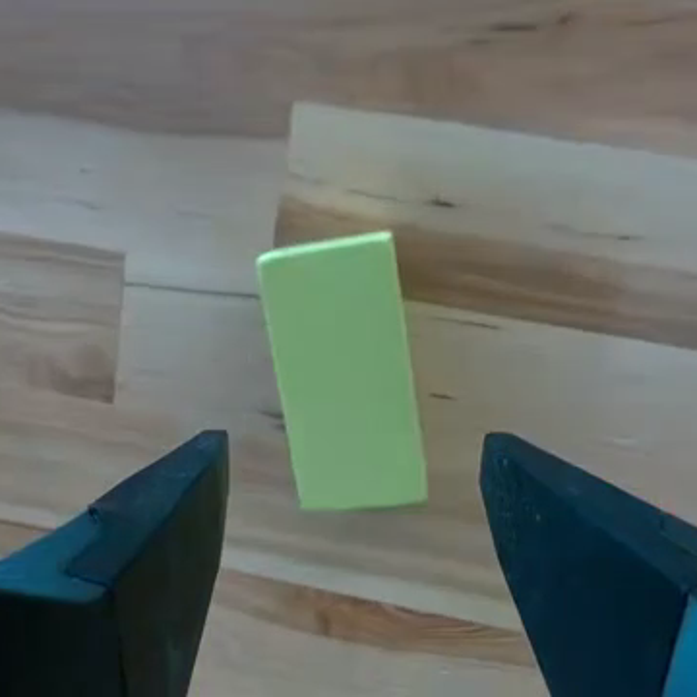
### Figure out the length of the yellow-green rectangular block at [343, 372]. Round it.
close to 6 cm

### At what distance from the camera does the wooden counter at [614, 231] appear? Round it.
It's 15 cm away.

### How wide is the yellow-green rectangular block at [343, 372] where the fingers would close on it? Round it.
Something like 3 cm.

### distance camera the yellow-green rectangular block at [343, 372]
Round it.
About 14 cm from the camera.

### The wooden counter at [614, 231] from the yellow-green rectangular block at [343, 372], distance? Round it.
Estimated: 8 cm.

